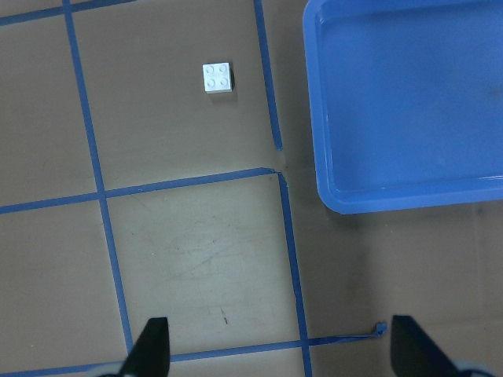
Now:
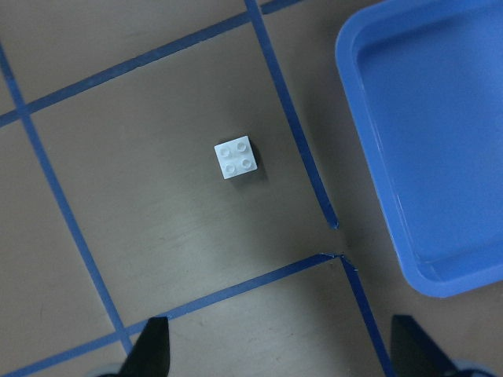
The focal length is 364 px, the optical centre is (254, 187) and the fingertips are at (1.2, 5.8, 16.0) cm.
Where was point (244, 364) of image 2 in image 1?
[187, 240]
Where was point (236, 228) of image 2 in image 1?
[206, 132]
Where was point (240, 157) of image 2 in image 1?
[219, 77]
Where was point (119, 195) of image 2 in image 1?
[125, 89]
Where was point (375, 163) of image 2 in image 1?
[316, 113]
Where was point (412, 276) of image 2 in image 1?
[323, 191]
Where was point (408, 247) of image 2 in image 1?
[325, 169]
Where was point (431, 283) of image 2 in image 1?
[336, 201]
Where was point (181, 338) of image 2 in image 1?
[145, 209]
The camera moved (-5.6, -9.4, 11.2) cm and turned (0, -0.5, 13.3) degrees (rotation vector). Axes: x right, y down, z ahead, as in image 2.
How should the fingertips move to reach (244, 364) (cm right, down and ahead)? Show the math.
Match in image 1: (187, 240)
Lens distortion: small
Corrected for the turn = (187, 240) rotated by (0, 0.5, -13.3) degrees = (204, 254)
Shift in y = 254 - 364 = -110 px
Pixels from centre = 254 - 187 = 67 px
Depth = (focal length * move down - pixels from centre * move ahead) / shift = (364 * (-9.4) - 67 * 11.2) / (-110) = (-3421.6 - 750.4) / (-110) = -4172 / (-110) = 37.9 cm
Right of the camera = (x - centre x) * depth / focal length = (244 - 254) * 37.9 / 364 = -1.0 cm
Down from the camera = (y - centre y) * depth / focal length = (364 - 187) * 37.9 / 364 = 18.4 cm
From the fingertips = (right, down, depth) - fingertips = (-1.0, 18.4, 37.9) - (1.2, 5.8, 16.0) = (-2.2, 12.6, 21.9) cm
Between the fingers? no
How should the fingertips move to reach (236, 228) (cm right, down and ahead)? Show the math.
Match in image 1: (206, 132)
Lens distortion: small
Corrected for the turn = (206, 132) rotated by (0, 0.5, -13.3) degrees = (198, 144)
Shift in y = 144 - 228 = -84 px
Pixels from centre = 144 - 187 = -43 px
Depth = (focal length * move down - pixels from centre * move ahead) / shift = (364 * (-9.4) - (-43) * 11.2) / (-84) = (-3421.6 - (-481.6)) / (-84) = -2940 / (-84) = 35.0 cm
Right of the camera = (x - centre x) * depth / focal length = (236 - 254) * 35.0 / 364 = -1.7 cm
Down from the camera = (y - centre y) * depth / focal length = (228 - 187) * 35.0 / 364 = 3.9 cm
From the fingertips = (right, down, depth) - fingertips = (-1.7, 3.9, 35.0) - (1.2, 5.8, 16.0) = (-2.9, -1.9, 19.0) cm
Between the fingers? no
